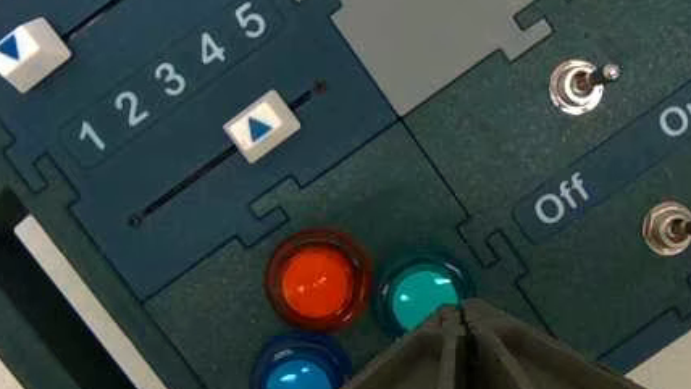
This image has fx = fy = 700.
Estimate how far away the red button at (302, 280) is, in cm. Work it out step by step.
Actual size ≈ 3.1 cm
Endpoints: (265, 280), (368, 280)
Size in the image = 368 - 265 = 103 px
Distance from the camera = focal length · actual size / size in the image = 700 · 3.1 / 103 = 21.1 cm
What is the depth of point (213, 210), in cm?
21.2
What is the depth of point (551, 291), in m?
0.219
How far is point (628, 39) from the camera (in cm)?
21.1
